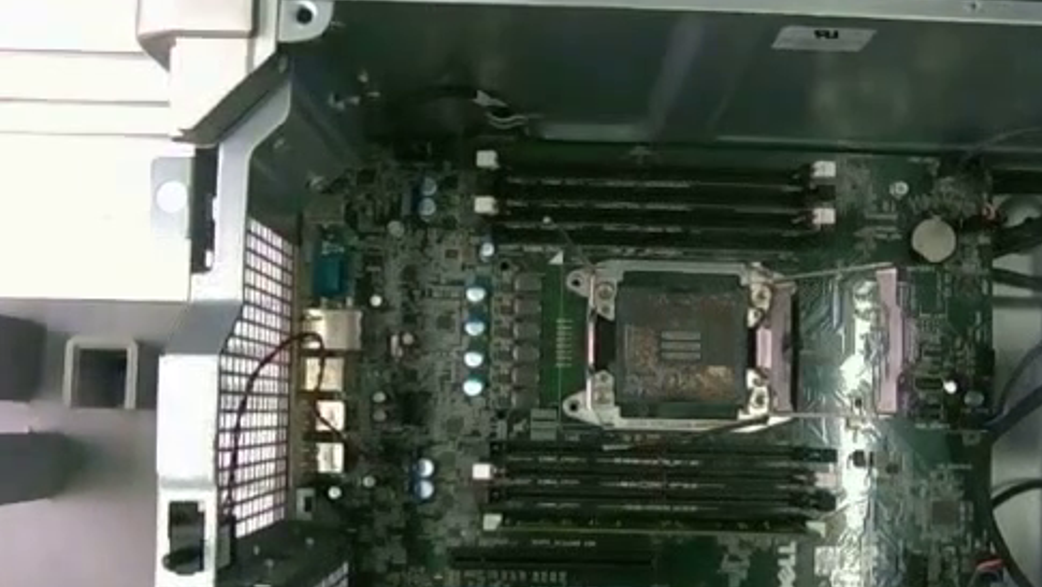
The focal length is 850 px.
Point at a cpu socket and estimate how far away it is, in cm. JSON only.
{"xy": [688, 338], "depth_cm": 38.3}
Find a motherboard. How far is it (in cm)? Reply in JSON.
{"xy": [617, 375], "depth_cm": 38.1}
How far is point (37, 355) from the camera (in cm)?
39.1
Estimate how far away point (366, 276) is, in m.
0.385
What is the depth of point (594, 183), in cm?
38.7
